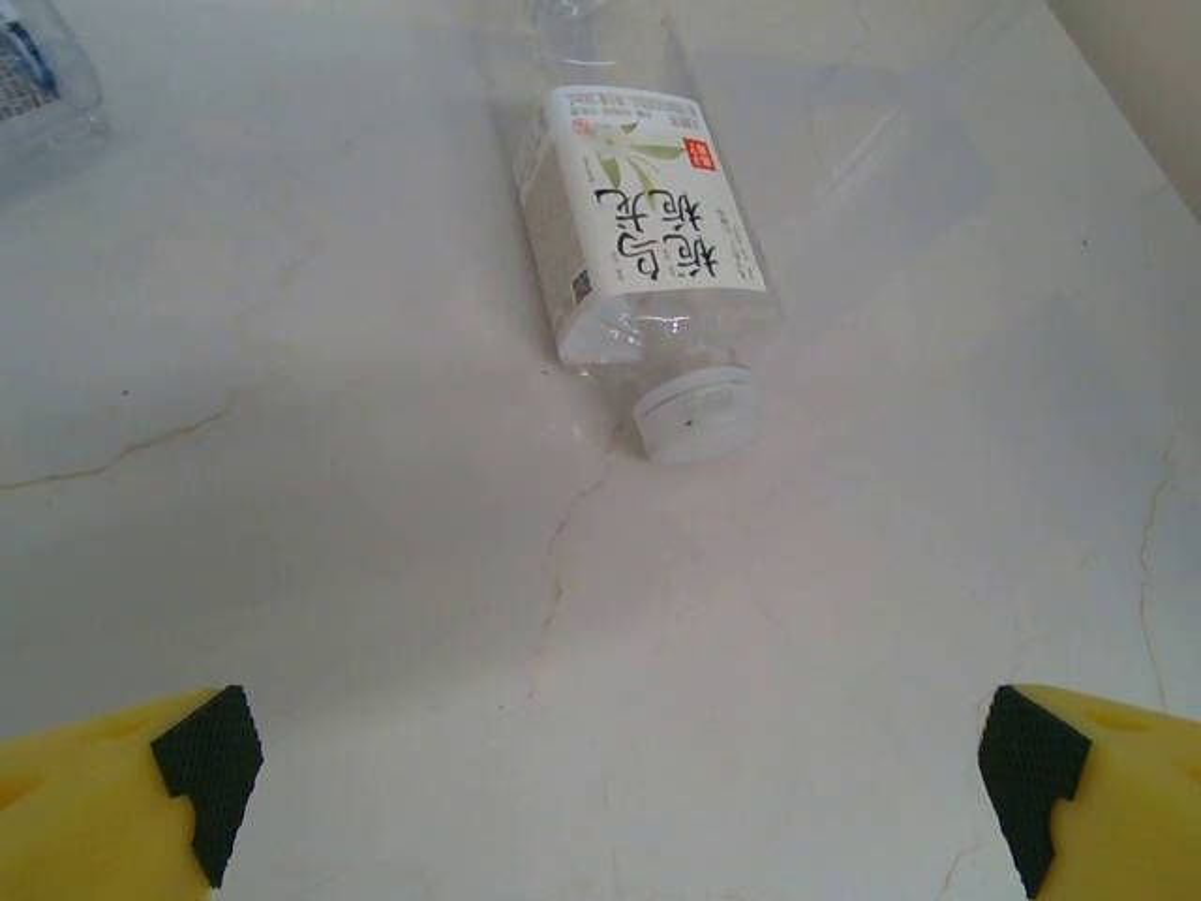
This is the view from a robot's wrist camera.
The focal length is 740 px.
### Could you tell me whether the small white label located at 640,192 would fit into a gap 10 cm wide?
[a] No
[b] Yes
b

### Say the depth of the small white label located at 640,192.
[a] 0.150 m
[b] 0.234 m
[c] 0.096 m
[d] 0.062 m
b

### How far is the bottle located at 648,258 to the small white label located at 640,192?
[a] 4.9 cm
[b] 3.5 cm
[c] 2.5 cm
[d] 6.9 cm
c

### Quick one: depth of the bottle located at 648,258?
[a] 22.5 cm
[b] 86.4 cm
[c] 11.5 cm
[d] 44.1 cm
a

